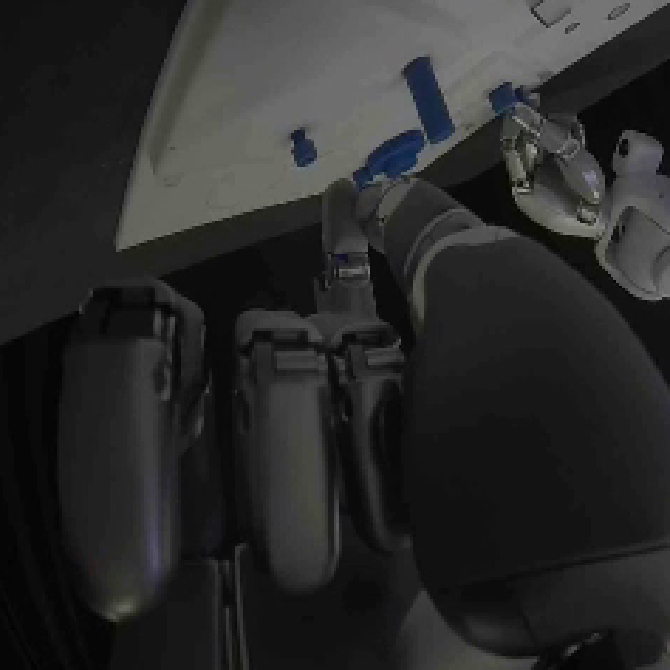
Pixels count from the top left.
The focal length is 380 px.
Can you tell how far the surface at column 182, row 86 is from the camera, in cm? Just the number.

13

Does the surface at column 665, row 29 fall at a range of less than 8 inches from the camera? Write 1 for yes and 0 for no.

0

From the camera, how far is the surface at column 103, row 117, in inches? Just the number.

6

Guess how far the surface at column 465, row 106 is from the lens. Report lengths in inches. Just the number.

12

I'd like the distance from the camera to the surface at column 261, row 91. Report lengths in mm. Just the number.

149

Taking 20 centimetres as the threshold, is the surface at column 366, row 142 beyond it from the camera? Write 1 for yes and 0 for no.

1

